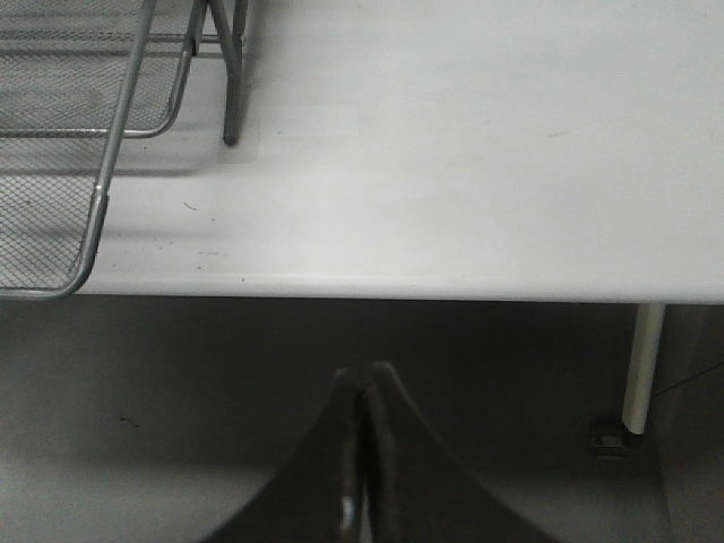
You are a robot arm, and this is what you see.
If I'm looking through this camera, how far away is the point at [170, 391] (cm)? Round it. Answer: 108 cm
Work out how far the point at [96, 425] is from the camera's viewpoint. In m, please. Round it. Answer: 1.07 m
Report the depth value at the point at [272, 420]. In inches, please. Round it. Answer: 42 in
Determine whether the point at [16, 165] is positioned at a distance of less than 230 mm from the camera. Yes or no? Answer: no
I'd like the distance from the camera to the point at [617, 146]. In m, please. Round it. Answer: 0.41 m
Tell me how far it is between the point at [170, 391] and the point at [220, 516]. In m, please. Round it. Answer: 0.25 m
